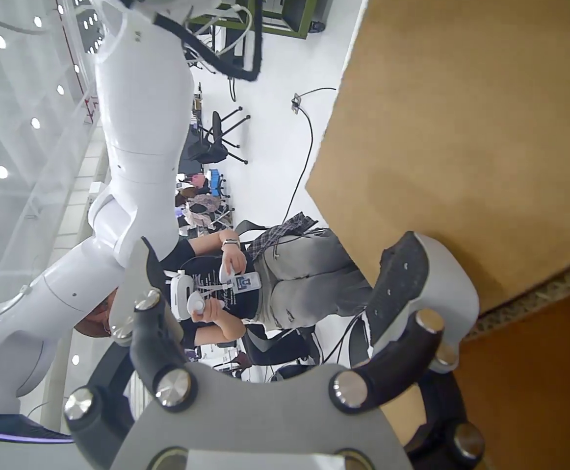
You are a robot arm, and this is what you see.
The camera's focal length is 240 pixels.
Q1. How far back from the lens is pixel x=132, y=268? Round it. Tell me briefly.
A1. Depth: 10 cm.

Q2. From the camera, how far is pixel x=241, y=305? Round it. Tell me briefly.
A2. Maybe 94 cm.

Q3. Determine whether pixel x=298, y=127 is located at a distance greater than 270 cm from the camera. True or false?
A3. False

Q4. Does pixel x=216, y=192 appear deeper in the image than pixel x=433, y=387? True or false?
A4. True

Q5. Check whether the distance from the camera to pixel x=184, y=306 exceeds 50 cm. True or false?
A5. True

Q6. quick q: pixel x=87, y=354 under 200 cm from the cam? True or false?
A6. False

